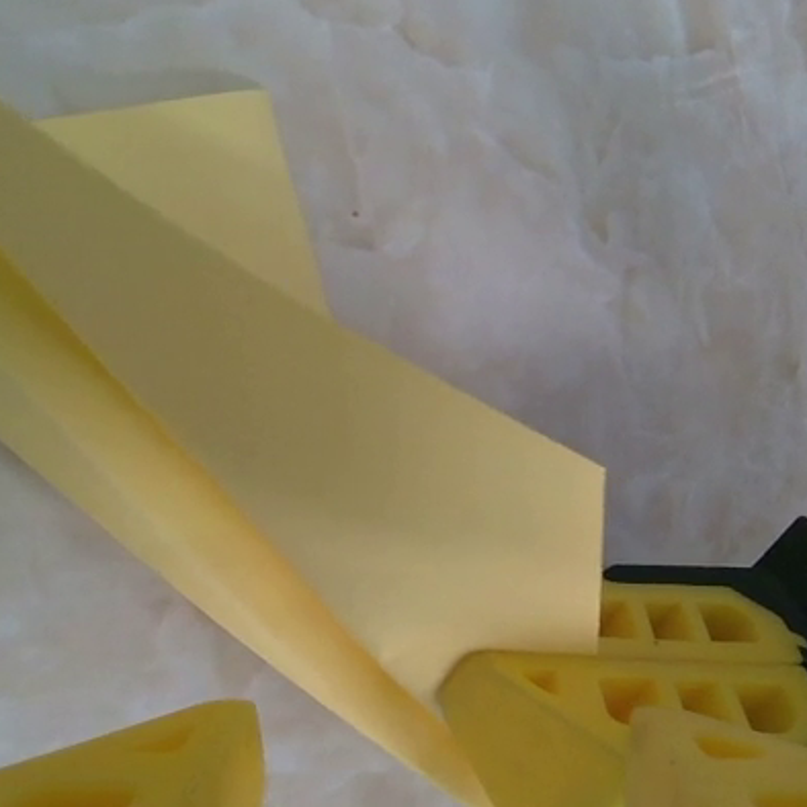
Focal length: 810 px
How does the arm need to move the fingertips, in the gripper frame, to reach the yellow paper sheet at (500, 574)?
right: 0.8 centimetres, up: 0.0 centimetres and forward: 3.4 centimetres
